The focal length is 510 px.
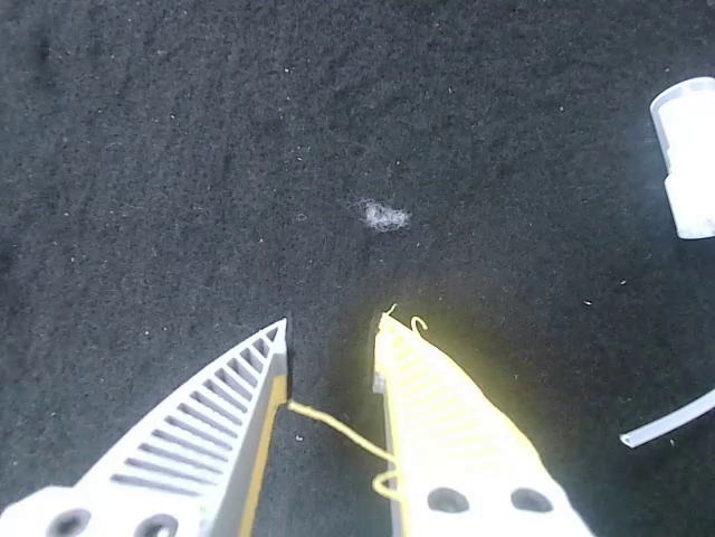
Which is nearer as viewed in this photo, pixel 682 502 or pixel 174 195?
pixel 682 502

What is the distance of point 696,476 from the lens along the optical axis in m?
0.135

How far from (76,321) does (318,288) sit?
0.249 feet

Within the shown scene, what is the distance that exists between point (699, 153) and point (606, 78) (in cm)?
3.8

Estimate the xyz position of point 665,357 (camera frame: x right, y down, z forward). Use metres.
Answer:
(0.089, 0.027, 0.142)

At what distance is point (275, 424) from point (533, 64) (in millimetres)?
138

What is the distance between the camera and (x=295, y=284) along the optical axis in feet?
0.509

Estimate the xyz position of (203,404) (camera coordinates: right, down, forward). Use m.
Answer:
(-0.027, 0.027, 0.098)

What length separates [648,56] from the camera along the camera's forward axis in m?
0.161

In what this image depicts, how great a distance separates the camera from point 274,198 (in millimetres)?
161

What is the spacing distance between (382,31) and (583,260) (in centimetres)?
9.8

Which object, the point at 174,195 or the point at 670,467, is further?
the point at 174,195

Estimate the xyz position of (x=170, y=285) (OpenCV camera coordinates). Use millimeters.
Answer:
(-54, 8, 158)

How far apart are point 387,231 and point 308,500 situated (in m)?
0.081

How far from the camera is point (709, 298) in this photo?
0.144 m

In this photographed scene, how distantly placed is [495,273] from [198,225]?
0.305 ft

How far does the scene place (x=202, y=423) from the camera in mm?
90

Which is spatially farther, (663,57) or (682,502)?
(663,57)

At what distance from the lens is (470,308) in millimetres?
149

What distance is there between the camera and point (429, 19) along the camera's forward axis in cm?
17.1

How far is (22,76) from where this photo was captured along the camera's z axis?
17.9cm
